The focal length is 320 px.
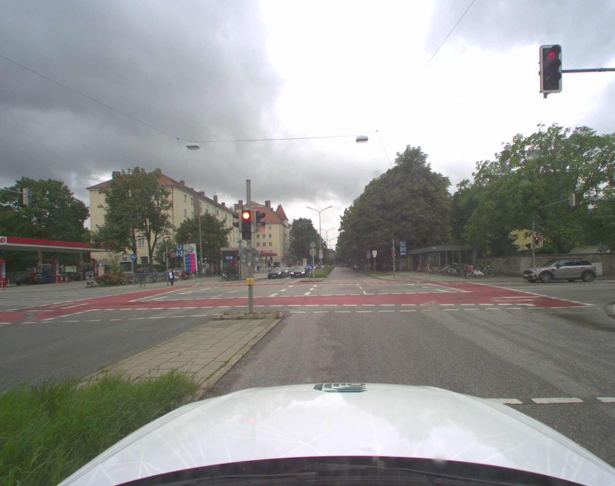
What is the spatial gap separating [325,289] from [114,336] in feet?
40.5

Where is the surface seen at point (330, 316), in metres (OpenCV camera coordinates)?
(0.71, 2.11, 9.07)

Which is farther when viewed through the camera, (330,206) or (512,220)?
(330,206)

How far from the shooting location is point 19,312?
46.5 feet

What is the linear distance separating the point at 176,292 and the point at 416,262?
34.1 metres

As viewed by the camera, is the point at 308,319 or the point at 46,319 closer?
the point at 308,319

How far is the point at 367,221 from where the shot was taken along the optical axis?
45285mm

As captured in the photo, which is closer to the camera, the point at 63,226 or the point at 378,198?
the point at 378,198

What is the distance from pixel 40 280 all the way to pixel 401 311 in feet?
170

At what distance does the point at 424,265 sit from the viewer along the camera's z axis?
36417 mm

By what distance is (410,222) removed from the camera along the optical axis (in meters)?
44.8

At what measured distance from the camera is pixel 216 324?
817 cm

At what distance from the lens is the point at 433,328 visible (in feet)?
23.5

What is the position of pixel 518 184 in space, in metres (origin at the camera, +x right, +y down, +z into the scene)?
(16.30, -4.47, 23.49)

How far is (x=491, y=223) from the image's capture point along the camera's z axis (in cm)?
2823

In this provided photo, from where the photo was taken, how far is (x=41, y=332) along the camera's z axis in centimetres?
914

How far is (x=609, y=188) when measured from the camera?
23.5m

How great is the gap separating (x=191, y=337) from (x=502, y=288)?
15723mm

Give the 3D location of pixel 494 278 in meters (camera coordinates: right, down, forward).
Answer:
(15.40, 2.85, 24.75)

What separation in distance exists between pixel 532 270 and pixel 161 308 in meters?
22.3

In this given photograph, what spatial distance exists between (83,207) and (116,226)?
116 feet

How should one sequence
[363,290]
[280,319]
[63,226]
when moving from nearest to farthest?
1. [280,319]
2. [363,290]
3. [63,226]

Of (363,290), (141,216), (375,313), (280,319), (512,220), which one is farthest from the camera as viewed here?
(141,216)
